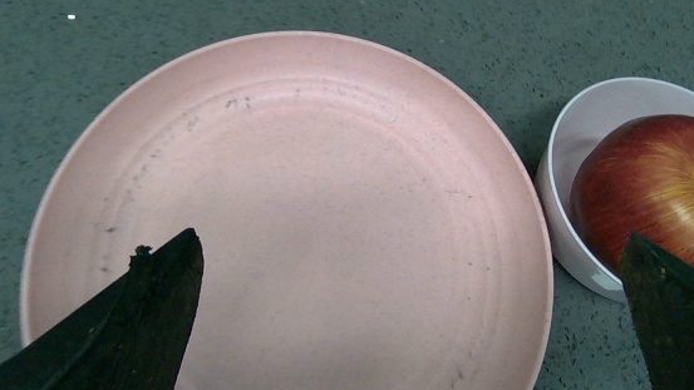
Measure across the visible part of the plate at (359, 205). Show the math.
Actual size ≈ 22.2 cm
Edges: (28, 242), (547, 242)
Size in pixels = 547 - 28 = 519 px
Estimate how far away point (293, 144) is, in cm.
26.1
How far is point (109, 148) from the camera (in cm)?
23.2
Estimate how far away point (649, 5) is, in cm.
35.3
